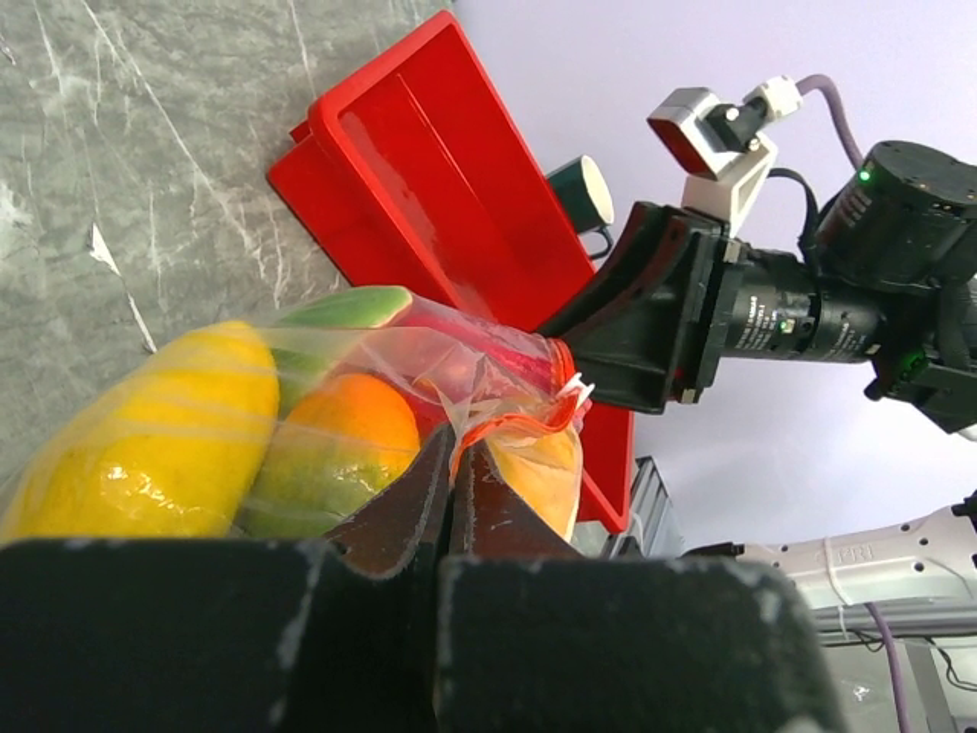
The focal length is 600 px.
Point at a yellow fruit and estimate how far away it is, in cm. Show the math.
Position in the image: (347, 442)
Edges: (242, 521), (401, 398)
Apparent size = √((401 − 242)² + (521 − 398)²) = 201 px
True size ≈ 6.2 cm
Distance = focal length × true size ÷ apparent size = 600 × 6.2 ÷ 201 = 18.5 cm
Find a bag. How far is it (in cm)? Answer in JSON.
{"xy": [249, 431], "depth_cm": 18.7}
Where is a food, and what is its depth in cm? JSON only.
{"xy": [541, 469], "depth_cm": 19.5}
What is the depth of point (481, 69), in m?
0.571
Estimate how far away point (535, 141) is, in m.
0.832
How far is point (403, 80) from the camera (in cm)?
56.3
